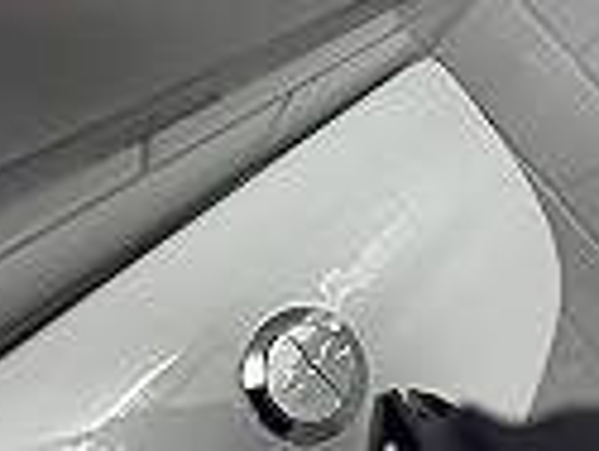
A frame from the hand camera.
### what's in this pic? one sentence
A close-up of a white toilet tank top with a round chrome flush button, next to a tiled wall.

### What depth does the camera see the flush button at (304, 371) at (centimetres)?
Somewhere near 20.1 cm.

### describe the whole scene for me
A glossy white surface with a curved edge, which looks like a toilet tank lid, sits close to a grey tiled wall. A round chrome button split by a line across its middle is set into it. A dark, blurry shape, probably part of the gripper, pokes in at the bottom right.

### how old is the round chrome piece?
Can't tell from a photo.

